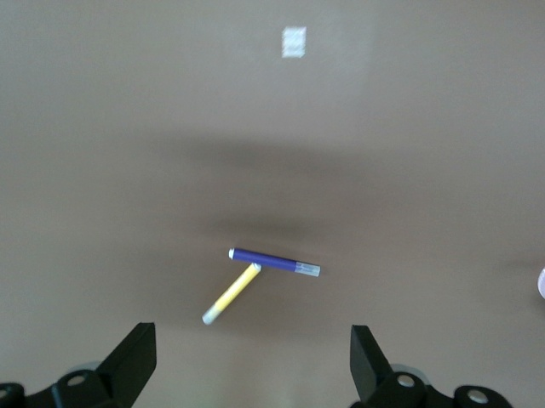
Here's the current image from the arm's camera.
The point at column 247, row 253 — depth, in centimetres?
Close to 47.2 centimetres.
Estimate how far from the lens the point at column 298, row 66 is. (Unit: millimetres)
Looks like 393 millimetres.
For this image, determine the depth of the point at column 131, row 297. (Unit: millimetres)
Roughly 511 millimetres from the viewpoint.
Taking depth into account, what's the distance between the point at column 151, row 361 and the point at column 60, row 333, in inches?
Best guess: 20.3 inches.
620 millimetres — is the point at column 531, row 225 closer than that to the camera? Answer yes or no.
yes
